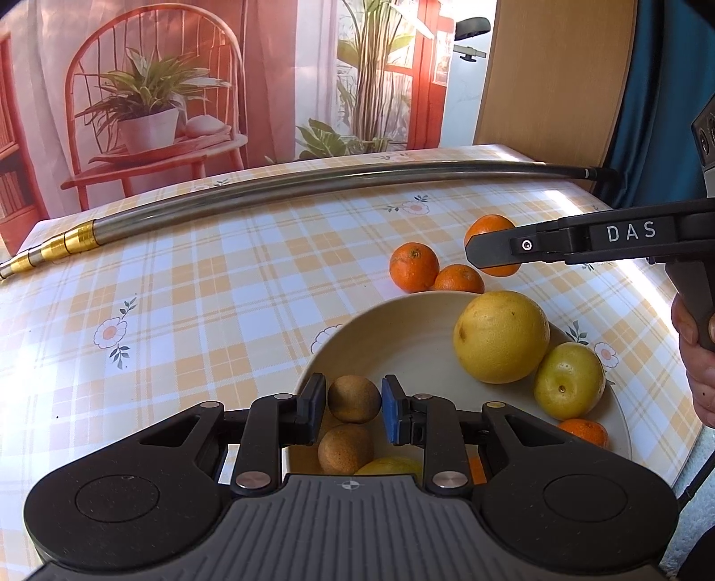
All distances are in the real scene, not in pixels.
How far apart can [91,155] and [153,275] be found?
57.2cm

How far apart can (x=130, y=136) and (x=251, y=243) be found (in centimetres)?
55.2

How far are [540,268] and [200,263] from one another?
12.59 inches

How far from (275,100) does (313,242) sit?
527mm

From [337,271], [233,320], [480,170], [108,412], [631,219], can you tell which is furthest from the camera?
[480,170]

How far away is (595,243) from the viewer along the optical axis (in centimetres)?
10.4

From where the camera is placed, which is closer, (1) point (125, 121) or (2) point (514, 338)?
(2) point (514, 338)

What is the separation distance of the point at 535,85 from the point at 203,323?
76.0 cm

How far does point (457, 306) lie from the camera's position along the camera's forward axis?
0.706ft

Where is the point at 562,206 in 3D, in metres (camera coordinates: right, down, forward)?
(0.313, -0.140, 0.409)

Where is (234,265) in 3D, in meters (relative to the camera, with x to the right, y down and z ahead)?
(-0.098, -0.031, 0.270)

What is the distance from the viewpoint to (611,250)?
0.326 ft

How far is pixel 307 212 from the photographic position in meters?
0.338

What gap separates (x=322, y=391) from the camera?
0.131 m

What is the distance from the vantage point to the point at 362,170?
14.54 inches

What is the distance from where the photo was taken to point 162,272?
0.258 metres

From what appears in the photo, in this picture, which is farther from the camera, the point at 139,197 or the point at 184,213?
the point at 139,197

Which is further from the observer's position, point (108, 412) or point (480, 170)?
point (480, 170)

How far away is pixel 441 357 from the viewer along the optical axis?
20.6 centimetres

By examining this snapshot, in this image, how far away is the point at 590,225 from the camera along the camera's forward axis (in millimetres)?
104

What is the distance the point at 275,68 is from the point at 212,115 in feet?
0.555

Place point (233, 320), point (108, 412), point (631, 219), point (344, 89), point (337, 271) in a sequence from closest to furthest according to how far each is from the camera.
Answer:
point (631, 219), point (108, 412), point (233, 320), point (337, 271), point (344, 89)

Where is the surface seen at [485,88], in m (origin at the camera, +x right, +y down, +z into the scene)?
(0.301, -0.477, 0.593)
